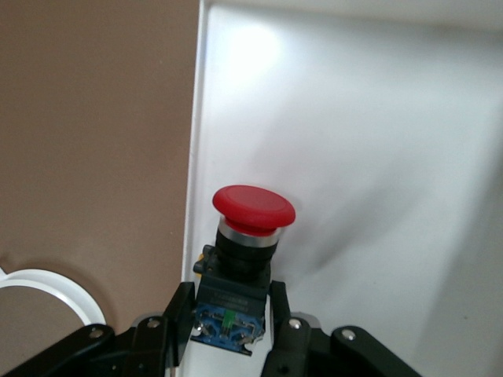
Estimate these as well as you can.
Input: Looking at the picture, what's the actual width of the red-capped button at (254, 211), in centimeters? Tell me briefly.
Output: For the red-capped button at (254, 211), the width is 4.3 cm.
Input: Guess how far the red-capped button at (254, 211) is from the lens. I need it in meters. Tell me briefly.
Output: From the lens, the red-capped button at (254, 211) is about 0.151 m away.
